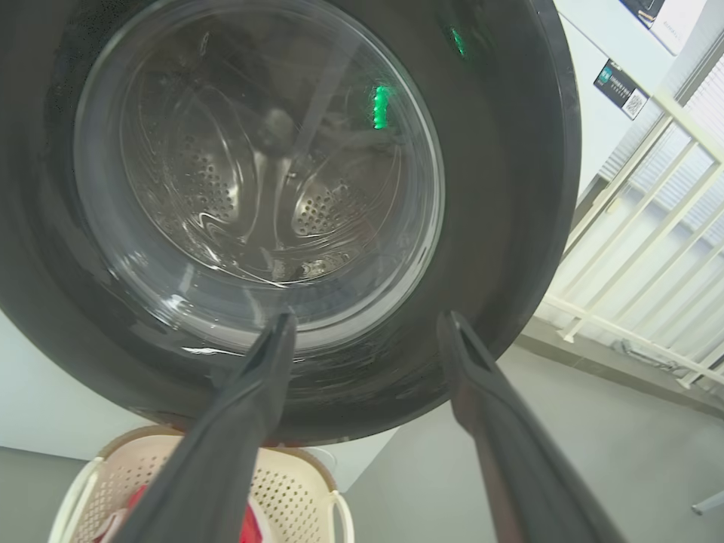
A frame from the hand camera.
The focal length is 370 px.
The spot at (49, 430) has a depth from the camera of 18 in.
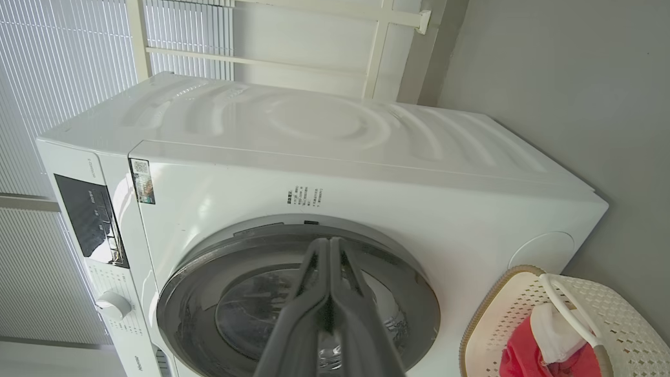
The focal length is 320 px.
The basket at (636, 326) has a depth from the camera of 15 in.
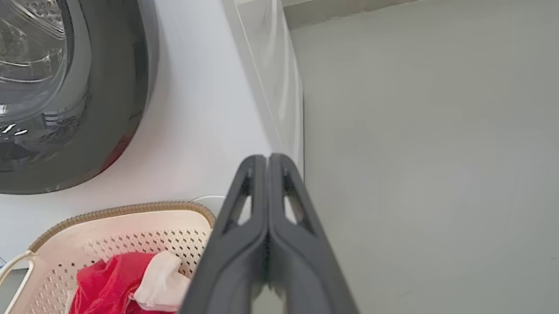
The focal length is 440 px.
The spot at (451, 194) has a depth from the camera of 28 in.
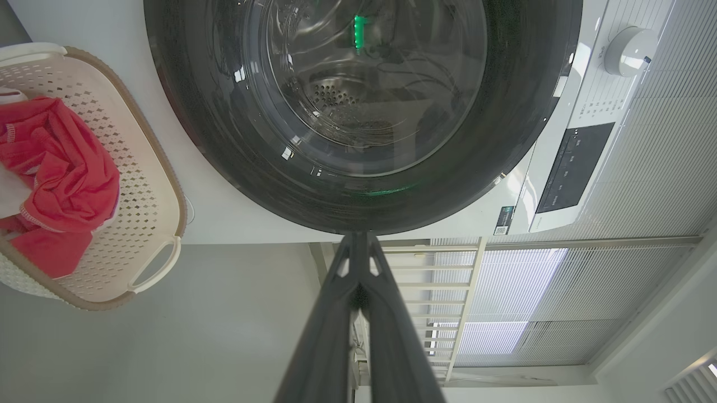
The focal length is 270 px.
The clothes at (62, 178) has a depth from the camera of 12 in.
